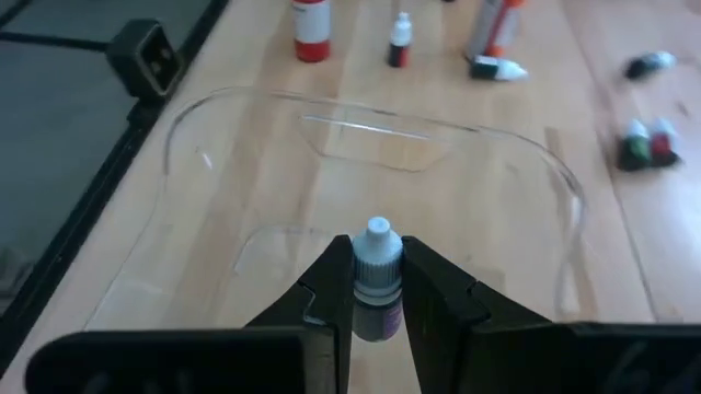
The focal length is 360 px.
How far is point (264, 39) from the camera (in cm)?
35.4
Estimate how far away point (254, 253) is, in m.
0.232
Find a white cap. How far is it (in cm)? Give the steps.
Position in the image: (378, 247)
Edges: (377, 217), (377, 296)
Size in pixels = 296 - 217 = 79 px
True size ≈ 2.1 cm
Distance = focal length × true size / size in pixels = 360 × 2.1 / 79 = 9.6 cm
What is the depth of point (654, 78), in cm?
33.6
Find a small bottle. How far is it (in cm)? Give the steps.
Position in the image: (493, 69)
Edges: (470, 66), (525, 71)
Size in pixels = √((525 - 470)² + (71 - 66)²) = 55 px
True size ≈ 5.0 cm
Distance = focal length × true size / size in pixels = 360 × 5.0 / 55 = 32.7 cm
